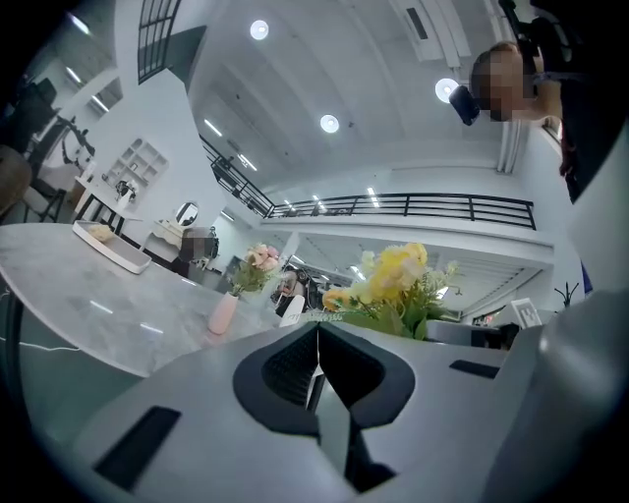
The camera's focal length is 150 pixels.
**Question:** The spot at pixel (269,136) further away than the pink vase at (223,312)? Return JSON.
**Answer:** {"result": true}

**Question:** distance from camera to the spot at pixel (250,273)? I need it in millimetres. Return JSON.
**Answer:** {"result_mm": 437}

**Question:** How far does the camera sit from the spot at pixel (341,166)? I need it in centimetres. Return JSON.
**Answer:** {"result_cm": 527.4}

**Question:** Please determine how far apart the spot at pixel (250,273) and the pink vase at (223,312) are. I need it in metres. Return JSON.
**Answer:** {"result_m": 0.142}

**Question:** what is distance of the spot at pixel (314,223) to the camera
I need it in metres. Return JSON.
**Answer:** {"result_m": 3.794}

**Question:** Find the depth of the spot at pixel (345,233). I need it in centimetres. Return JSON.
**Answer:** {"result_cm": 313.9}

